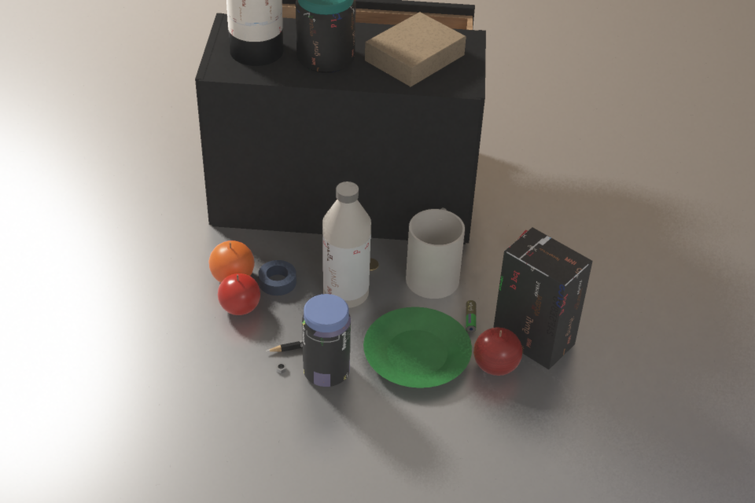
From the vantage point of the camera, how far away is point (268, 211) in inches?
69.72

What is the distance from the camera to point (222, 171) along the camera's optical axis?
1.72 meters

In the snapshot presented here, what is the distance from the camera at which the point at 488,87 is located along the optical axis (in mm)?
2088

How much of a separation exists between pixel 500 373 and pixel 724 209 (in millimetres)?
536

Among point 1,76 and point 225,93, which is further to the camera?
point 1,76

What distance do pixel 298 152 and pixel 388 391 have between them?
1.221 ft

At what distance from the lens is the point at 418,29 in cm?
166.5

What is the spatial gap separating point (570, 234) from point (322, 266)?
15.28 inches

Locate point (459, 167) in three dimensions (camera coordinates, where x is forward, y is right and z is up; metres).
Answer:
(1.685, 0.118, 0.120)

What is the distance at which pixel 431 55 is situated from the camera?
5.309 ft

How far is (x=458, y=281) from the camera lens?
1.72 meters

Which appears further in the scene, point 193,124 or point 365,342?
point 193,124

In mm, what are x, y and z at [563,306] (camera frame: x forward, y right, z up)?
(1527, 242, -71)

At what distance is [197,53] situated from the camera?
2141 mm

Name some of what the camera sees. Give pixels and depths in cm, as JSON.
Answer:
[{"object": "bottle", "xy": [347, 247], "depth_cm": 160.0}]

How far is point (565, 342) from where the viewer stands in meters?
1.61

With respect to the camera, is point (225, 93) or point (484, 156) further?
point (484, 156)

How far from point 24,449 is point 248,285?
1.204 ft
